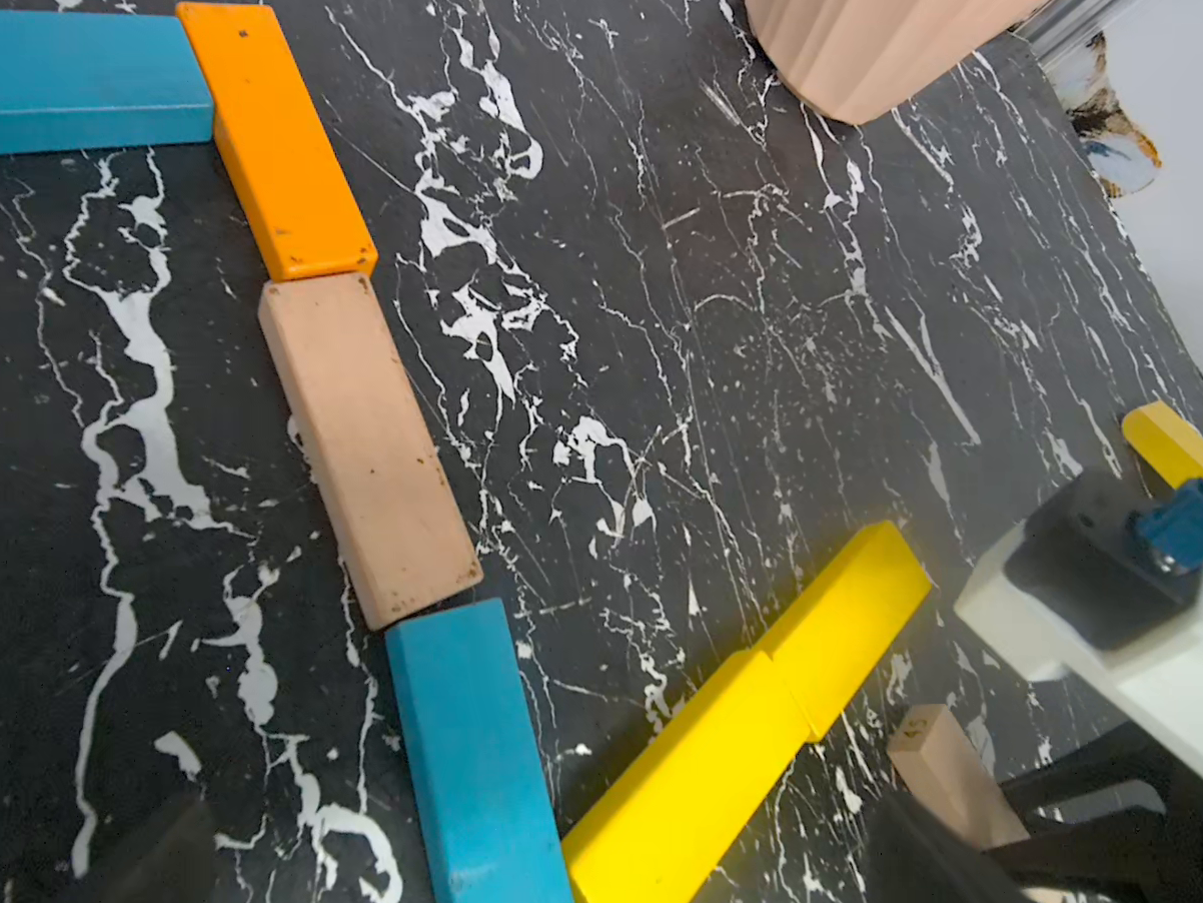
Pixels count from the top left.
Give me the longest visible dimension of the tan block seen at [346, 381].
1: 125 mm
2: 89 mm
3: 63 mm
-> 2
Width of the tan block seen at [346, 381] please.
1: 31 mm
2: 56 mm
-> 1
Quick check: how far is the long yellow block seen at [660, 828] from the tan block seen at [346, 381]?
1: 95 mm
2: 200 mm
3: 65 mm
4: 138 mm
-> 4
